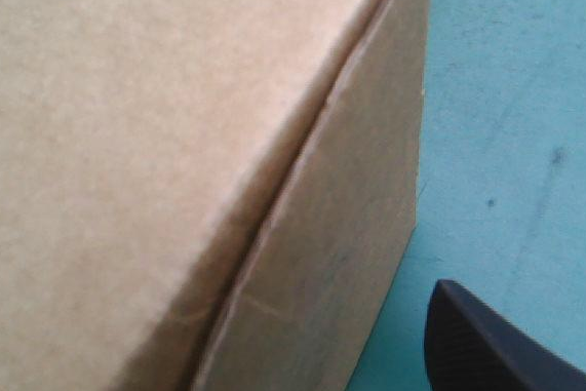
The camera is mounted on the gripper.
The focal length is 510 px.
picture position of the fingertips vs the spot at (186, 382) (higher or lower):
higher
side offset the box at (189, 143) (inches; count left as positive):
0.6
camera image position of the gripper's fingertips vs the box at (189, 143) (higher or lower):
lower
